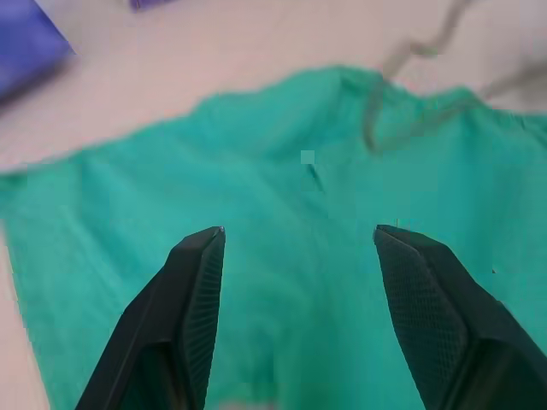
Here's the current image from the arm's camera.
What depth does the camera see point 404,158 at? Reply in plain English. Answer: Point 404,158 has a depth from the camera of 24.4cm.
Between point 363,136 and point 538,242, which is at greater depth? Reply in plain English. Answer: As for point 363,136 and point 538,242, the farther away is point 363,136.
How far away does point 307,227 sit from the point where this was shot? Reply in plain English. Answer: The estimated depth of point 307,227 from the camera is 21.6cm.
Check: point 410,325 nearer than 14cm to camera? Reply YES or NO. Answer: YES
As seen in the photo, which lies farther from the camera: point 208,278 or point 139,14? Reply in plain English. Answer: Between point 208,278 and point 139,14, the greater distance from the camera belongs to point 139,14.
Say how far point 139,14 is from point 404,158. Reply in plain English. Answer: The real-world distance between point 139,14 and point 404,158 is approximately 51.5cm.
